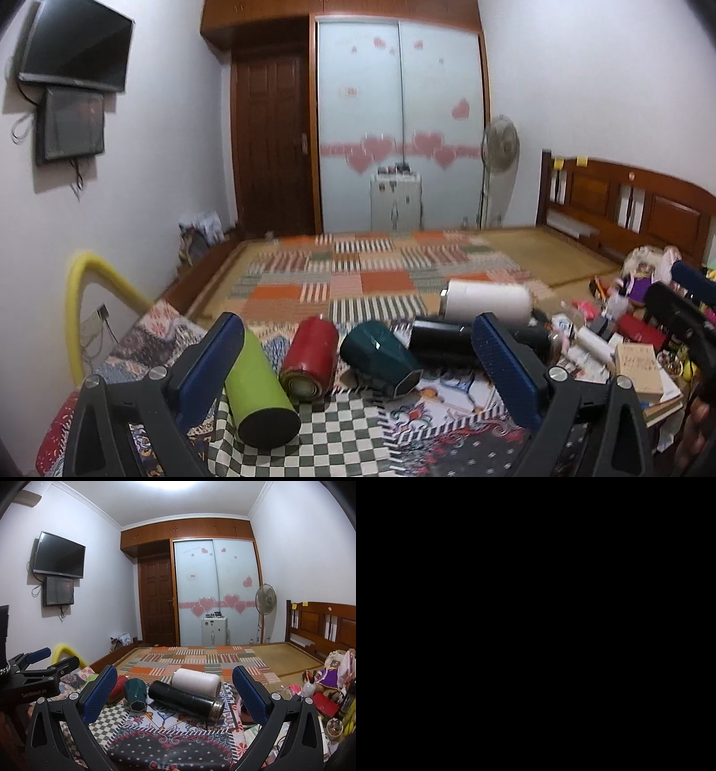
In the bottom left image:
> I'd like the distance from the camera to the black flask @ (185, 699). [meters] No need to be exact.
The depth is 0.3 metres.
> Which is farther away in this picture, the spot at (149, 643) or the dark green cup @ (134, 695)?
The spot at (149, 643) is deeper.
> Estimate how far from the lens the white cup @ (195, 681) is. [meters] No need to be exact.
That's 0.4 metres.
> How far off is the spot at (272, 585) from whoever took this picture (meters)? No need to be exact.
Estimated at 1.6 metres.
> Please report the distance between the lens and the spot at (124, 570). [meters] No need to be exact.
2.5 metres, roughly.
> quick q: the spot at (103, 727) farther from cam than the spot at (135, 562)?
no
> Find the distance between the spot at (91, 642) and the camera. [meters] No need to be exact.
Looks like 1.6 metres.
